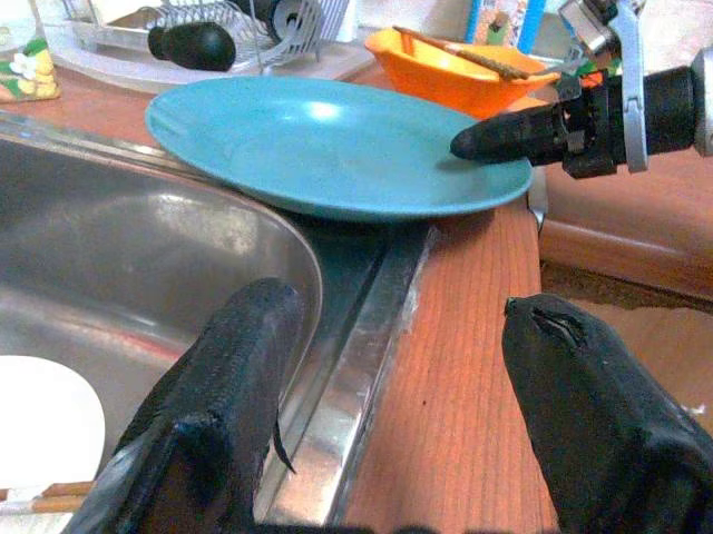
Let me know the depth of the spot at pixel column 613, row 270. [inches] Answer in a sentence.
From the viewpoint of this photo, the spot at pixel column 613, row 270 is 12.6 in away.
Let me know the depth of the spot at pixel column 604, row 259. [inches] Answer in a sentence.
From the viewpoint of this photo, the spot at pixel column 604, row 259 is 12.5 in away.
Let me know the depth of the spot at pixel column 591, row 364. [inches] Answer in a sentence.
From the viewpoint of this photo, the spot at pixel column 591, row 364 is 2.8 in away.
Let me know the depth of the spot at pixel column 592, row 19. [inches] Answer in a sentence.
From the viewpoint of this photo, the spot at pixel column 592, row 19 is 10.2 in away.
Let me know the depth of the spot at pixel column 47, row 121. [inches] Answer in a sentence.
From the viewpoint of this photo, the spot at pixel column 47, row 121 is 12.9 in away.
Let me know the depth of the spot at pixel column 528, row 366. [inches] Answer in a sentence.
From the viewpoint of this photo, the spot at pixel column 528, row 366 is 3.5 in away.
